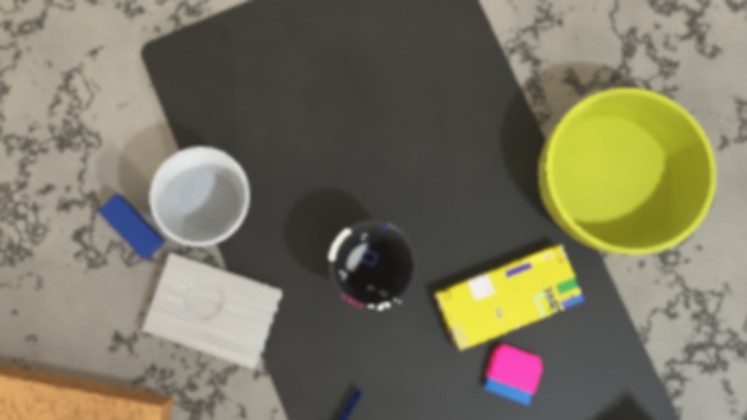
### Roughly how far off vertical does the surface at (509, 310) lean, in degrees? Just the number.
90

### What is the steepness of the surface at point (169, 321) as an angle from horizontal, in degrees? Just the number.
0

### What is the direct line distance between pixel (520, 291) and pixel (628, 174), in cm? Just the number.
11.8

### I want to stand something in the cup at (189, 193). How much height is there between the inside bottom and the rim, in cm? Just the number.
4.1

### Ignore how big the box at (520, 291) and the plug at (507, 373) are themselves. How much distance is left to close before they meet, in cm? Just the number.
0.8

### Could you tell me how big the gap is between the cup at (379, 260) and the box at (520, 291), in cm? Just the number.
2.7

